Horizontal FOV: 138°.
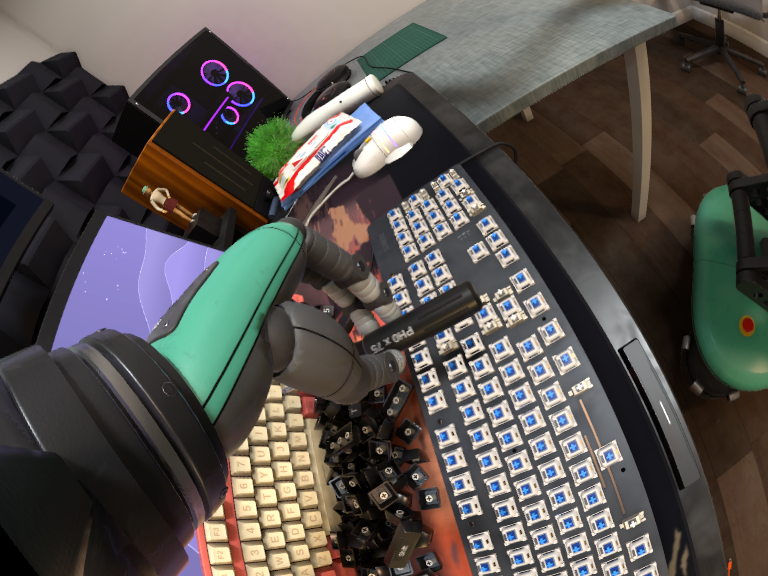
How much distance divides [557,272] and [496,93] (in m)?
0.334

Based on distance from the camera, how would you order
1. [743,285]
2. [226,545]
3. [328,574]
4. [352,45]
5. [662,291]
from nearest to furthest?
[226,545] → [328,574] → [743,285] → [662,291] → [352,45]

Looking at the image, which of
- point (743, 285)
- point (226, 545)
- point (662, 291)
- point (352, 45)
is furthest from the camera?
point (352, 45)

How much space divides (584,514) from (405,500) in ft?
0.444

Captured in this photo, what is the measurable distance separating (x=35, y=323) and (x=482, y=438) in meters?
0.752

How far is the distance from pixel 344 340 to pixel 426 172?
312 millimetres

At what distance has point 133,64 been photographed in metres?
0.728

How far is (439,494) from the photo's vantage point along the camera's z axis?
8.21 inches

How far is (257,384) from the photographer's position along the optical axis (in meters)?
0.079

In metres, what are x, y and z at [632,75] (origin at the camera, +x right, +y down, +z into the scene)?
(0.533, -0.456, 0.428)

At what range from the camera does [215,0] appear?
67.6 cm

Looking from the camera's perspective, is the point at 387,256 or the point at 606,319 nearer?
the point at 606,319

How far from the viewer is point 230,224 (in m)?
0.494

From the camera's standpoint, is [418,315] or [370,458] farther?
[370,458]

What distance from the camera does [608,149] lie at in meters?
0.974

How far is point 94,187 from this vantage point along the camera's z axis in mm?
588

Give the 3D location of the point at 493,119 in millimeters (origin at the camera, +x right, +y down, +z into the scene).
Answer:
(158, -243, 400)

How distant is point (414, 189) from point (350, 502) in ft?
1.106

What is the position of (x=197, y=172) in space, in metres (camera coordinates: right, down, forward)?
(-0.317, -0.196, 0.455)

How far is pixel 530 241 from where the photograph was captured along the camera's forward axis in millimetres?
258

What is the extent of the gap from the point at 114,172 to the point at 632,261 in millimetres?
1636

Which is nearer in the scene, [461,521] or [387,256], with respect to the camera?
[461,521]

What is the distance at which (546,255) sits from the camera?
244mm
